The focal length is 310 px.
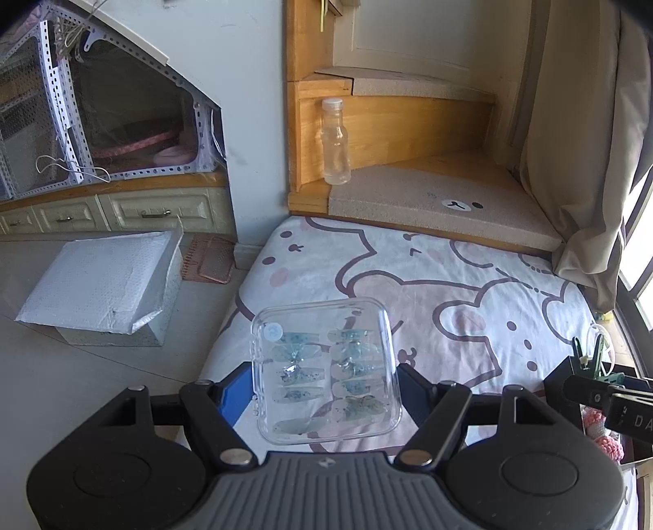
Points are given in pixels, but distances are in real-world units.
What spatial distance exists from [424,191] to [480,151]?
1.718 feet

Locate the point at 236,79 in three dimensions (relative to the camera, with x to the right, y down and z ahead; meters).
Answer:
(-0.164, -0.400, 0.435)

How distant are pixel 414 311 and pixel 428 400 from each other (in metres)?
0.369

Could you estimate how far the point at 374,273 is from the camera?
1.702 feet

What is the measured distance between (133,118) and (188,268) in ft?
1.621

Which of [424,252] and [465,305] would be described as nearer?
[465,305]

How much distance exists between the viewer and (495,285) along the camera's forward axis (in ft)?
1.681

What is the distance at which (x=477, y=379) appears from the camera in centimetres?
37.8

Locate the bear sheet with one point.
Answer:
(469, 285)

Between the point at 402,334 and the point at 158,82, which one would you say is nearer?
the point at 402,334

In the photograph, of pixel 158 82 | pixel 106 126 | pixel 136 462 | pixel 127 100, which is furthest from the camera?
pixel 106 126

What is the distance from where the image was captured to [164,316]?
61.9 centimetres

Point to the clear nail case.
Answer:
(324, 369)

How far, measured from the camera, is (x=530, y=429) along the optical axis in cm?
6.2

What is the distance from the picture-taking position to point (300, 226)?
0.613 m

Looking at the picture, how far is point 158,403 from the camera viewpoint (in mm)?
86

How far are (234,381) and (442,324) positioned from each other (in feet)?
1.279

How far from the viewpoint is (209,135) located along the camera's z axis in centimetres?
54.7

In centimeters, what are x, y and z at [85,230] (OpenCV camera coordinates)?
(-83.4, -23.6, 79.6)
